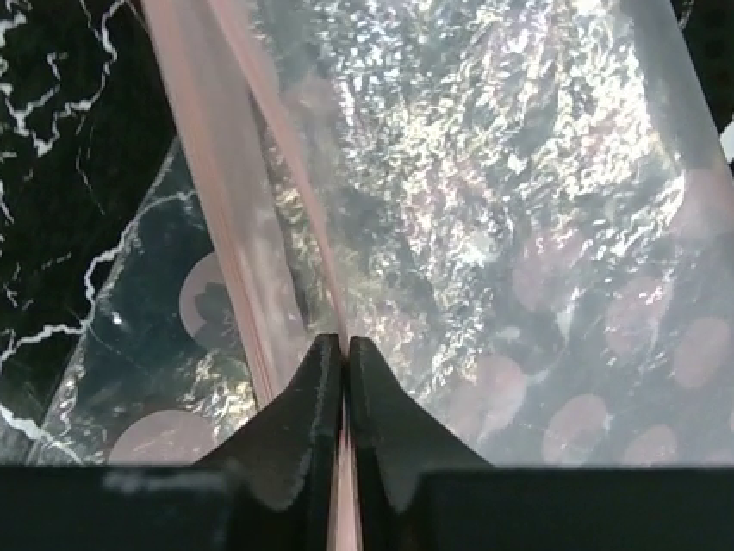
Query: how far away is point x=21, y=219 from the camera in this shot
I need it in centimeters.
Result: 12.9 cm
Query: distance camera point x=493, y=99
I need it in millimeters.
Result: 167 mm
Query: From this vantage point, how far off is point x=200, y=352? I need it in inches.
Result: 6.0 in
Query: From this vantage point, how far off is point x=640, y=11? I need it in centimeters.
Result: 18.0 cm
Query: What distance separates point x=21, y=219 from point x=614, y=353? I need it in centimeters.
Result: 17.0 cm
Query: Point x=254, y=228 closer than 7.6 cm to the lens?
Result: no
